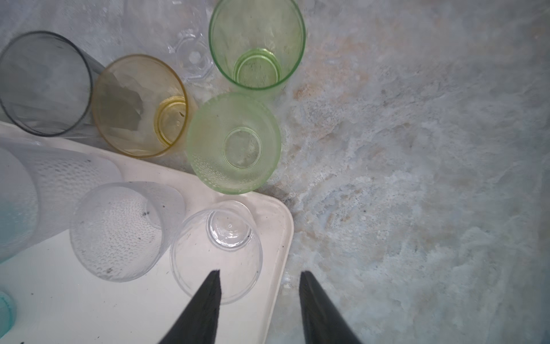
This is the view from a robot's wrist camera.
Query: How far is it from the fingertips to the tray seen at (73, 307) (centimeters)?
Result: 29.0 cm.
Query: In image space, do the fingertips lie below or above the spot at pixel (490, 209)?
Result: The fingertips appear below the spot at pixel (490, 209) in the shot.
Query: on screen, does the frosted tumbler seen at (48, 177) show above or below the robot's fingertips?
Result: The frosted tumbler seen at (48, 177) appears above the robot's fingertips in the photo.
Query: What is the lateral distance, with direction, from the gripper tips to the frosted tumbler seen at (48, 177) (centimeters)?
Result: About 14.9 cm left.
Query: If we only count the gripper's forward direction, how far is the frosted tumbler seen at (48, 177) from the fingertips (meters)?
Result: Looks like 0.062 m.
